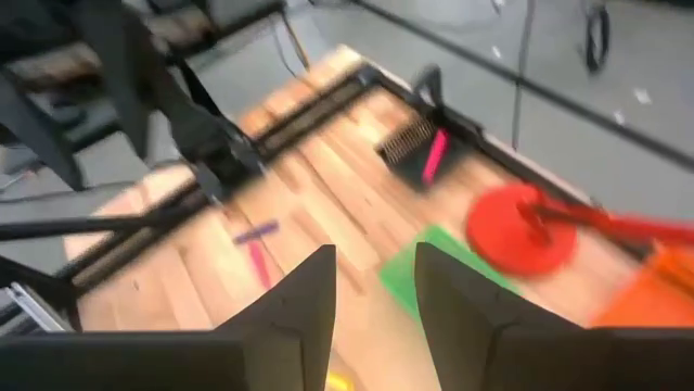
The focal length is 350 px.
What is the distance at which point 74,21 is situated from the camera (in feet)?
0.629

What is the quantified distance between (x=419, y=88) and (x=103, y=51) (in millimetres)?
593

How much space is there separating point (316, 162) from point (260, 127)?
0.579ft

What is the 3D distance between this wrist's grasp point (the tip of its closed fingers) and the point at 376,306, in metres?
0.426

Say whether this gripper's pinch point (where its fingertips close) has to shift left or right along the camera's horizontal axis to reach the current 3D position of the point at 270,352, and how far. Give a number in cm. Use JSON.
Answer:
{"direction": "left", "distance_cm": 1.9}

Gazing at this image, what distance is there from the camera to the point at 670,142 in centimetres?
146.9

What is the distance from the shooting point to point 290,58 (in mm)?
2356

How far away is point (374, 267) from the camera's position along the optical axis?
1.784 ft

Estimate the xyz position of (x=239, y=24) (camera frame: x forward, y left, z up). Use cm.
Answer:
(81.8, 24.6, 40.7)

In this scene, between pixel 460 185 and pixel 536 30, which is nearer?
pixel 460 185

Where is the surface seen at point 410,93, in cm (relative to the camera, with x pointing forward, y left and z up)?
(69.7, -13.2, 20.7)

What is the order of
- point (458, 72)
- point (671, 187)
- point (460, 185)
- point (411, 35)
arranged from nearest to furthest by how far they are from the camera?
point (460, 185), point (671, 187), point (458, 72), point (411, 35)

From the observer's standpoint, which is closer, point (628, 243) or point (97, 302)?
point (628, 243)

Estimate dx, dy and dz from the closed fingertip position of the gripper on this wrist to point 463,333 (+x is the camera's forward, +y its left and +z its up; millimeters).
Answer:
(-37, -14, -10)

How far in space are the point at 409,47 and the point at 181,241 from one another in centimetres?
202.6

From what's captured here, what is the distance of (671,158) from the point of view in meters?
1.436

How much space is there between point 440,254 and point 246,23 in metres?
0.885

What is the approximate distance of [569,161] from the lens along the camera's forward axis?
5.016ft

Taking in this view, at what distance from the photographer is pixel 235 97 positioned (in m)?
2.259

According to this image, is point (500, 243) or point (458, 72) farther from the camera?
point (458, 72)

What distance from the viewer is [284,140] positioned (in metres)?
0.721

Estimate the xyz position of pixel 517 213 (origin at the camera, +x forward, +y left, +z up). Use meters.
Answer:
(0.511, -0.254, -0.022)

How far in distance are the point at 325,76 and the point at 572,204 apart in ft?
1.877

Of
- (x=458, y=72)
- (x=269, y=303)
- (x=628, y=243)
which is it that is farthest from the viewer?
(x=458, y=72)

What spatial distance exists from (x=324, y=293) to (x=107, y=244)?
2.464 feet

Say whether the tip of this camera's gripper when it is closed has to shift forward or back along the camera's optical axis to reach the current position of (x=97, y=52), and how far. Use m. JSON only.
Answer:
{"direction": "forward", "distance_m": 0.074}

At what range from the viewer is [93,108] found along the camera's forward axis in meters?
0.862
